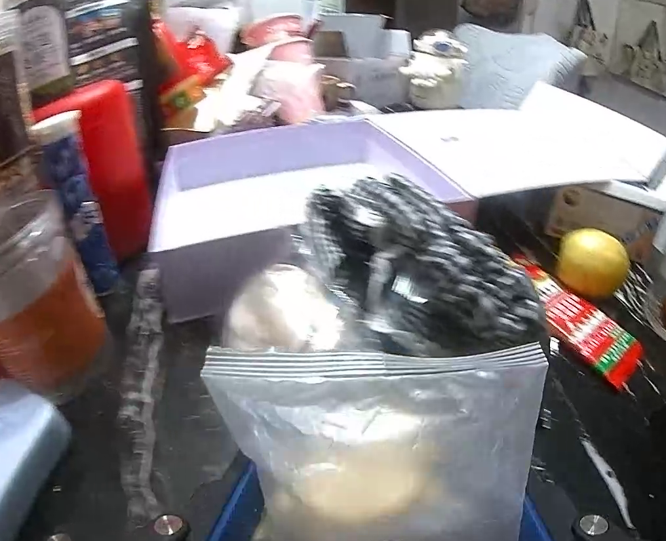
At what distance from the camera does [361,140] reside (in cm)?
45.5

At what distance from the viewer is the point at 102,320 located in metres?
0.236

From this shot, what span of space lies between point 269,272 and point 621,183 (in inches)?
12.64

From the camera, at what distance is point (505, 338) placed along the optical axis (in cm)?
14.2

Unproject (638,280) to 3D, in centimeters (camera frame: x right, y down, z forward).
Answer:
(28.7, -0.2, 30.3)

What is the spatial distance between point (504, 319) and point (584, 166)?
27.7 centimetres

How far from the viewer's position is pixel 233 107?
0.453m

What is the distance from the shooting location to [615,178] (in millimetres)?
305

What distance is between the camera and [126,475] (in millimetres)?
170

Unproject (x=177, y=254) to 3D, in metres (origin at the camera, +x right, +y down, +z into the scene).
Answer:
(-0.095, -0.013, 0.234)

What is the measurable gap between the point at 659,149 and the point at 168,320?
480mm

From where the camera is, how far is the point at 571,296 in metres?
0.263

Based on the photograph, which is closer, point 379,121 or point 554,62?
point 379,121

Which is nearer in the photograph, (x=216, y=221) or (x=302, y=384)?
(x=302, y=384)

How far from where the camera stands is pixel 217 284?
0.837ft

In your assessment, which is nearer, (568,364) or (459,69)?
(568,364)

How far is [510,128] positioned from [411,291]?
334 millimetres
